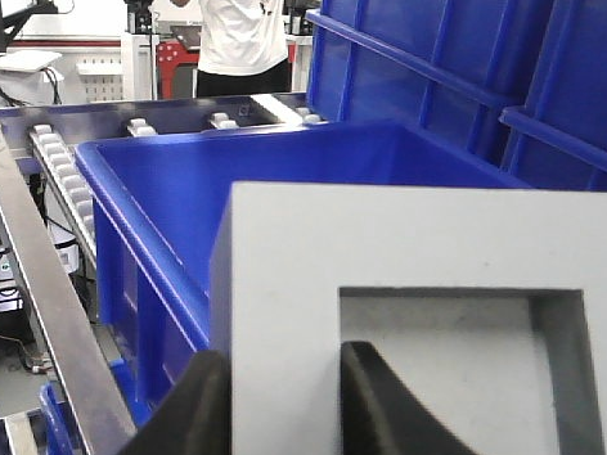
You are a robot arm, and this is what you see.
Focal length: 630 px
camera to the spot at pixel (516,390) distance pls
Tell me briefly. That's 13.3 centimeters.
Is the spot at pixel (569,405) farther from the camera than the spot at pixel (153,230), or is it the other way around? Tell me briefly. Farther: the spot at pixel (153,230)
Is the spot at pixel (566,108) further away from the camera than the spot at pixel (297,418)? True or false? True
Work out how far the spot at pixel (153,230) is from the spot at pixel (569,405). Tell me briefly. The distance is about 32.4 centimeters.
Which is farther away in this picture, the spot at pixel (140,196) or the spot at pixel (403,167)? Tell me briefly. The spot at pixel (403,167) is the farther one.
